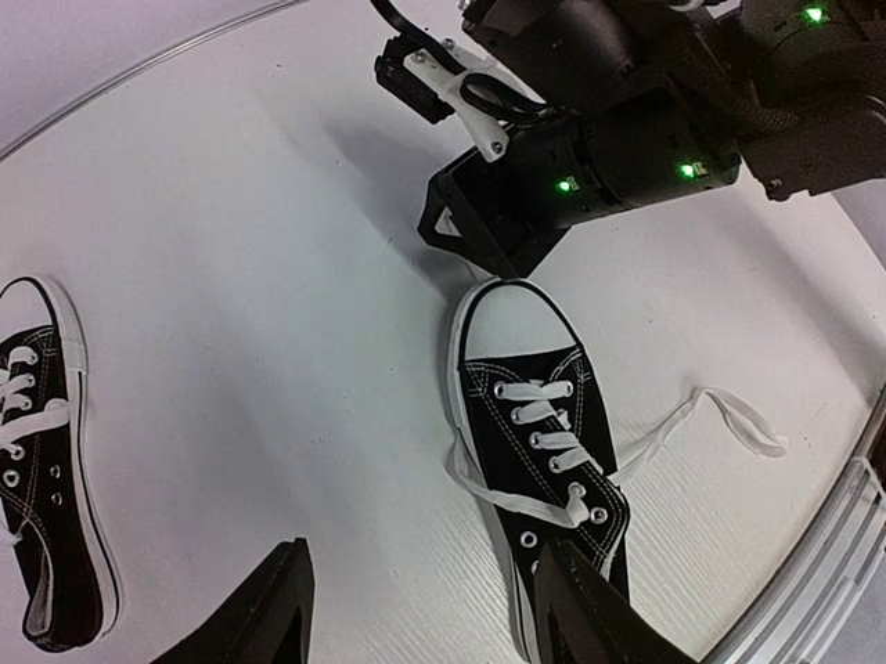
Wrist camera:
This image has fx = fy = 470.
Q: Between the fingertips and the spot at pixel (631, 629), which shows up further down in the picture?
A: The spot at pixel (631, 629)
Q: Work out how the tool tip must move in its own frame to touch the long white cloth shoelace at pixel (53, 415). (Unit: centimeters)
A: 20.7 to the left / 4.3 down / 9.3 forward
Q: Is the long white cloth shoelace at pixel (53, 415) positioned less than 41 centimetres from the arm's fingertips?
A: Yes
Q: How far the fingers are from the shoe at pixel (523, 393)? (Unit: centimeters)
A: 16.0
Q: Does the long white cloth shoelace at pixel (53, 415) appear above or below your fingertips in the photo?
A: Above
